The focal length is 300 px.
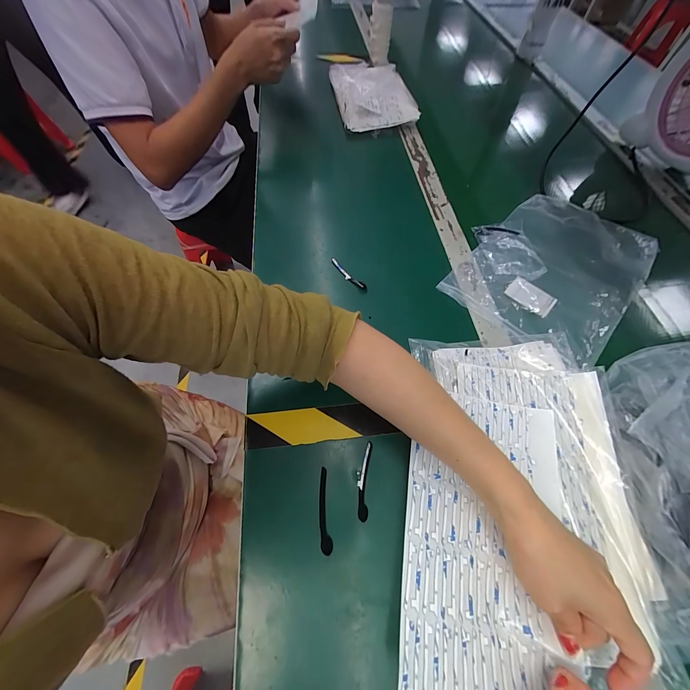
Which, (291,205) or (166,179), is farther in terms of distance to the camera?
(291,205)

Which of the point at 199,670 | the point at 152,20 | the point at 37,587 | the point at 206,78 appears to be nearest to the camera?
the point at 37,587

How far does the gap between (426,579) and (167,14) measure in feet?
3.245

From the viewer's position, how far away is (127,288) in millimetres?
174

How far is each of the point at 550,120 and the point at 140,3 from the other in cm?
118.3

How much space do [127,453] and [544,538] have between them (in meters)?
0.317

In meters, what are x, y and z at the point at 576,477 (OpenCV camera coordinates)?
(0.233, 0.134, 0.302)

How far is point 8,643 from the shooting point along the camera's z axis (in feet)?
0.535

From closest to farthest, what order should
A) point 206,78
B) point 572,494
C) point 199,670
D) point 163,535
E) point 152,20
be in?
1. point 572,494
2. point 163,535
3. point 152,20
4. point 206,78
5. point 199,670

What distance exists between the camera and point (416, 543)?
0.842 ft

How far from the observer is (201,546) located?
411mm

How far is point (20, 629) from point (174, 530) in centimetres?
21.9

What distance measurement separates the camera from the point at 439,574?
0.821ft

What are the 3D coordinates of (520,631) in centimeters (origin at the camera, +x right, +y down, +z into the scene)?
(14.2, 23.2, 24.2)

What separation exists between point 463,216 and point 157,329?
153.4 centimetres

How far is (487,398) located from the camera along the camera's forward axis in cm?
34.0

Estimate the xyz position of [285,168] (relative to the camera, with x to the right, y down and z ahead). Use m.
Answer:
(-0.160, -0.469, 0.795)

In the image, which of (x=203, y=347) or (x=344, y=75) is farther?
(x=344, y=75)

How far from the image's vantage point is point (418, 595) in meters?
0.238

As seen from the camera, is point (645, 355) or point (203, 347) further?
point (645, 355)

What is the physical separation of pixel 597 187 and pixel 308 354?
0.885m

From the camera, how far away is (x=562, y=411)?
33.2 centimetres

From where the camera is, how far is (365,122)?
27.35 inches
